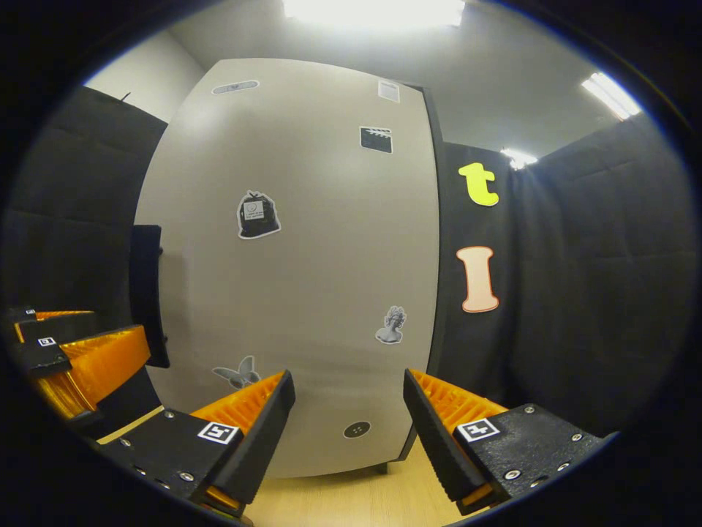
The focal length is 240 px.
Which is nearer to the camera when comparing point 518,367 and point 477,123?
point 518,367

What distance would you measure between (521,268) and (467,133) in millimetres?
932

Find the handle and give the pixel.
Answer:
(146, 293)

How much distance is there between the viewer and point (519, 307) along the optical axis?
31.75 inches

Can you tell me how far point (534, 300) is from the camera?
748mm

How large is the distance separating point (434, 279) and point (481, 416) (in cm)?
21.7

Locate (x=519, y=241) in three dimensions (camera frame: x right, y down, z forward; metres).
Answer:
(0.786, -0.119, 0.882)

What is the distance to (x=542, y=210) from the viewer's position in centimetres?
79.3

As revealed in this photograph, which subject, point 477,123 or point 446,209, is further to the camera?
point 477,123

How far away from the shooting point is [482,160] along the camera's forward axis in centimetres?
102.2

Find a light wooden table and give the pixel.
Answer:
(353, 498)

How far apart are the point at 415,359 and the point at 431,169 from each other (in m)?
0.29

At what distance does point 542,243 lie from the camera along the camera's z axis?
0.77 m

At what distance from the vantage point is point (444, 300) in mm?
289

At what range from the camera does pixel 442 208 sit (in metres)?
0.29

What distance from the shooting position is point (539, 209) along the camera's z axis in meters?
0.81

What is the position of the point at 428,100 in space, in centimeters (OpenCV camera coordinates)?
(13.9, -33.2, 30.5)

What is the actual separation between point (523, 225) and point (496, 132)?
803 mm

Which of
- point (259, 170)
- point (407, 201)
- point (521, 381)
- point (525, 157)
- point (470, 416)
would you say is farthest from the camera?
point (525, 157)
